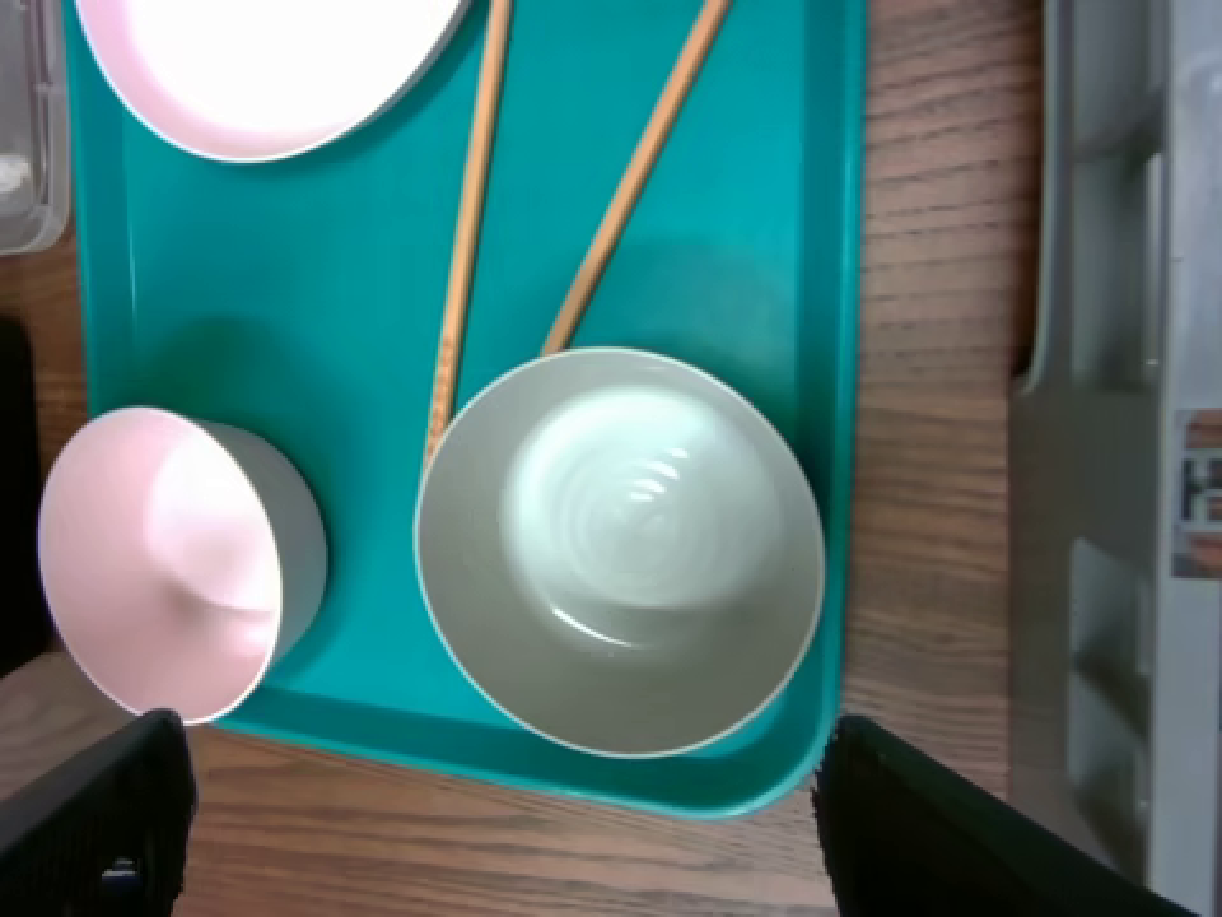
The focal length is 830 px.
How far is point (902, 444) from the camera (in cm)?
24.8
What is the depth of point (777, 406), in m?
0.258
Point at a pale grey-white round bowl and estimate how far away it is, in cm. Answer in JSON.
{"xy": [625, 673], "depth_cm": 27.2}
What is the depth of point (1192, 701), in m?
0.143
